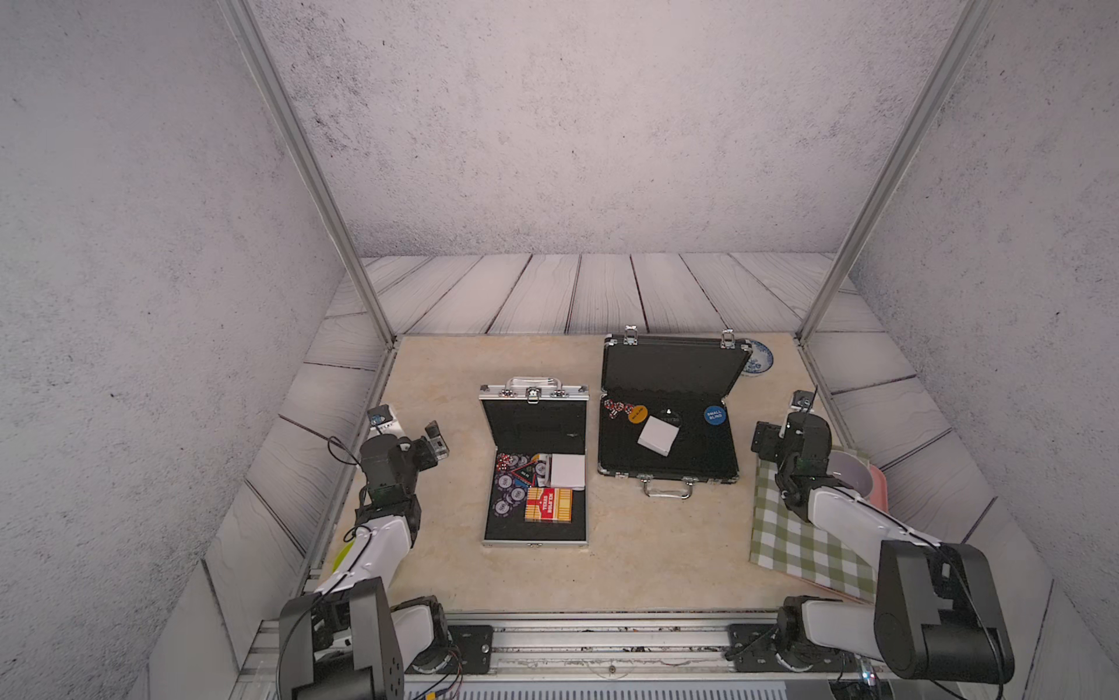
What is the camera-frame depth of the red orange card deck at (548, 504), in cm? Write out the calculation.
Opposite edges: (525, 504), (572, 504)
Actual size ≈ 9.4 cm
Apparent size = 572 - 525 = 47 px
Focal length ≈ 440 px
Distance = focal length · actual size / apparent size = 440 · 9.4 / 47 = 88.0 cm
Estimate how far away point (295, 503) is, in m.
0.857
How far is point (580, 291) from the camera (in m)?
1.165
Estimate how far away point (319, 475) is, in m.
0.946
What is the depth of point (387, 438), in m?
0.694
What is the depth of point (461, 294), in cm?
116.6
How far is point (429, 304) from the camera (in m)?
1.195
